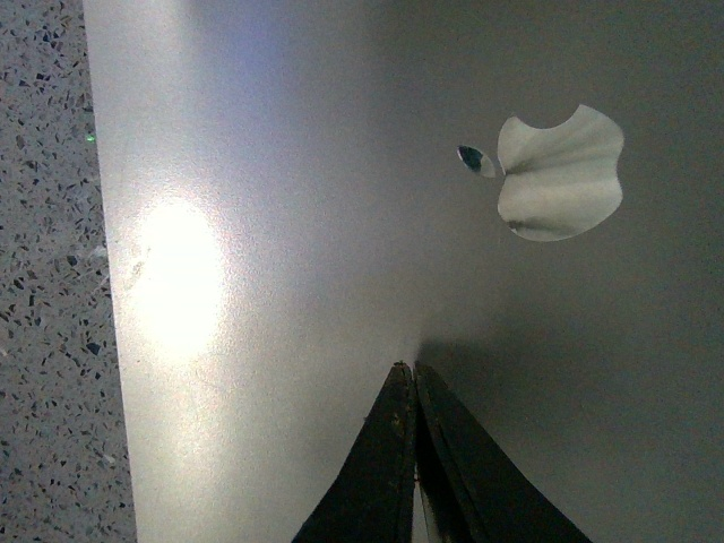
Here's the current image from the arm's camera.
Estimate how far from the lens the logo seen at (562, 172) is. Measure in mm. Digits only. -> 105
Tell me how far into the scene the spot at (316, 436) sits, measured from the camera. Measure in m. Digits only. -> 0.111
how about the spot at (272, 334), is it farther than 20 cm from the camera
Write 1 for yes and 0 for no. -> 0
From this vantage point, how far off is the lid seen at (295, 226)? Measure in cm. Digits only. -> 10.6
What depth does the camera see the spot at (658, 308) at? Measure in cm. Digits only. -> 10.8
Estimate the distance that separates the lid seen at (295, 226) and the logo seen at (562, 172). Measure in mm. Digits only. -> 64
